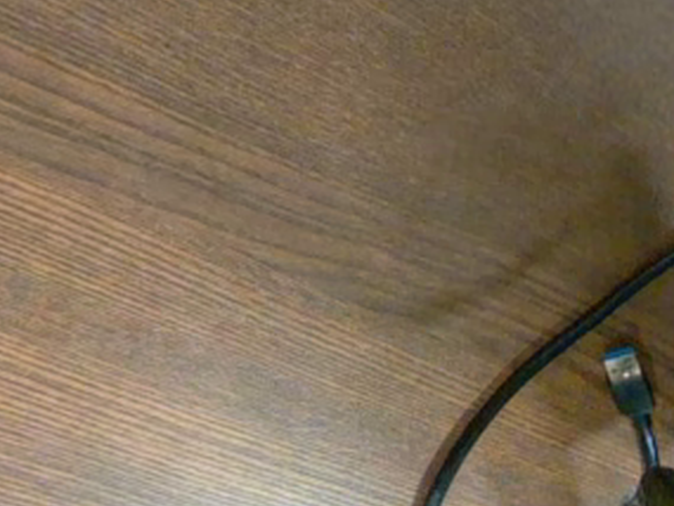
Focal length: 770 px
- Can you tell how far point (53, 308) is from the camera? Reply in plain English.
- I'd estimate 23.3 cm.
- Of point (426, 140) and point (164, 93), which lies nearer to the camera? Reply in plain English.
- Looks like point (164, 93).
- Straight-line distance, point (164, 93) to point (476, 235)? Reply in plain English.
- The distance is about 12.8 cm.
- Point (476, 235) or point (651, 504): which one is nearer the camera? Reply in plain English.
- The closer one is point (651, 504).
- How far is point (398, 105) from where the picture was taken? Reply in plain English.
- Approximately 27.8 cm.
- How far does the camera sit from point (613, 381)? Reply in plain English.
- Estimated at 32.7 cm.
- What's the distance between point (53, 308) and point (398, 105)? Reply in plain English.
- My estimate is 13.8 cm.
